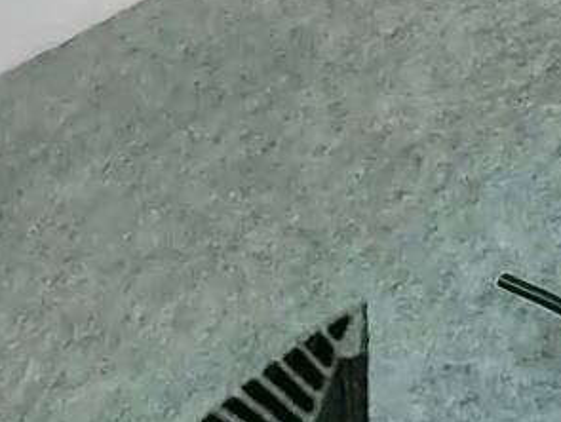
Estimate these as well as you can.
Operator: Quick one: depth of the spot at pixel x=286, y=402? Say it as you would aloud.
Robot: Eleven centimetres.
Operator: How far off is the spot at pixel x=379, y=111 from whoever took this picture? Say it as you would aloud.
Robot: Thirty-three centimetres.
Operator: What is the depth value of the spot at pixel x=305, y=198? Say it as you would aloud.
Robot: Thirty-two centimetres.
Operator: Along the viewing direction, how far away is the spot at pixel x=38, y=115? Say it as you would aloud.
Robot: Forty-seven centimetres.
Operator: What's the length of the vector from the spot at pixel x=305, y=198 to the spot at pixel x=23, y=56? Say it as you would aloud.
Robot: Twenty-seven centimetres.
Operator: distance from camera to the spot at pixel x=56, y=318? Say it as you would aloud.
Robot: Thirty-seven centimetres.
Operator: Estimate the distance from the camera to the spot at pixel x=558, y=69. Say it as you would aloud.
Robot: Twenty-nine centimetres.
